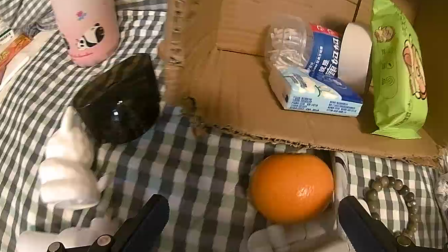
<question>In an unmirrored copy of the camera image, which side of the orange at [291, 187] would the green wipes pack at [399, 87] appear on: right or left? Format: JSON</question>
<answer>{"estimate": "right"}</answer>
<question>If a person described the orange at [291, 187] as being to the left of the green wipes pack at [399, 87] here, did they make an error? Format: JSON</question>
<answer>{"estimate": "no"}</answer>
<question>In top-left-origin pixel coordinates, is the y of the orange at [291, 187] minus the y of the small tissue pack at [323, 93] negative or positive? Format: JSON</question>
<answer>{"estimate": "positive"}</answer>
